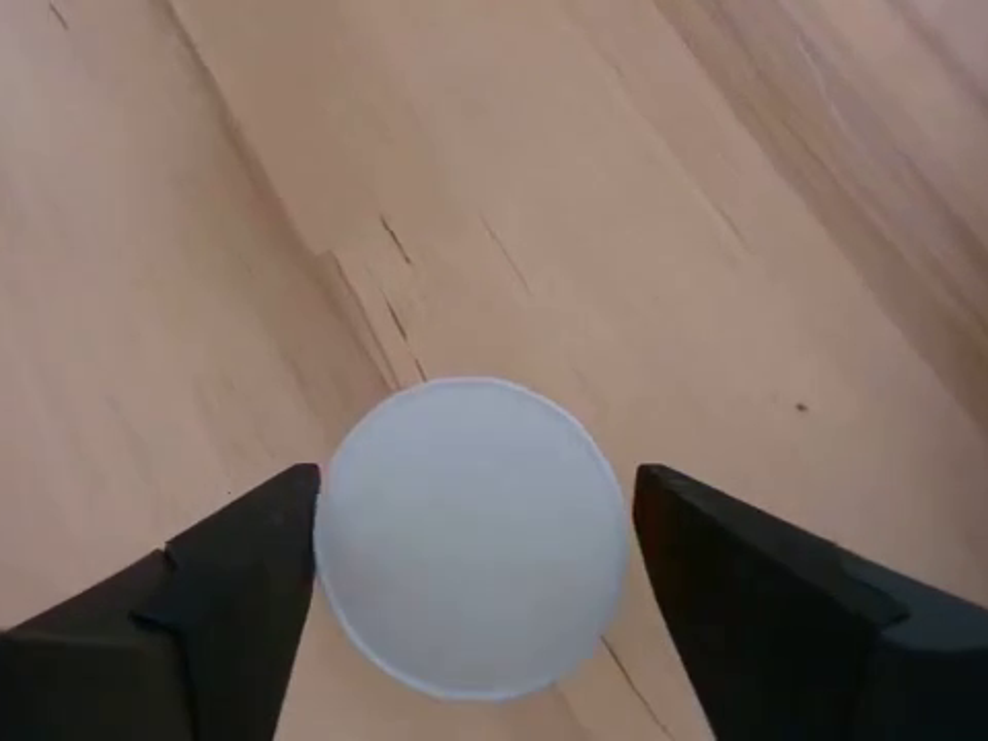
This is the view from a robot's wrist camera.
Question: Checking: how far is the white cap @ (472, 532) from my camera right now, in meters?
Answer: Approximately 0.093 meters.

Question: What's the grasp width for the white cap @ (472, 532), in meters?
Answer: I'd say 0.044 meters.

